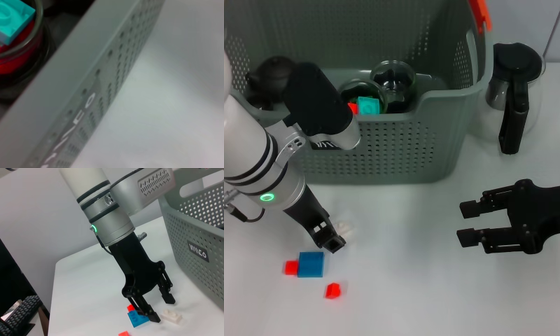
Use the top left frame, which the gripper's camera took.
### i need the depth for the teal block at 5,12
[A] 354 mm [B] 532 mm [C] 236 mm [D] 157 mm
D

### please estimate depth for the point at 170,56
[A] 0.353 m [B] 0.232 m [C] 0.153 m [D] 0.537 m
B

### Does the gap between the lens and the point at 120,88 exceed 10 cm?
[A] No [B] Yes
B

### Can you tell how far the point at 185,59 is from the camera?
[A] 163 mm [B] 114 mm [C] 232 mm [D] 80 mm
C

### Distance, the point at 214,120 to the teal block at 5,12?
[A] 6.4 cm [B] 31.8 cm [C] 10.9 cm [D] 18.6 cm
D

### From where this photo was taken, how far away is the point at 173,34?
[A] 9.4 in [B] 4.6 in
A

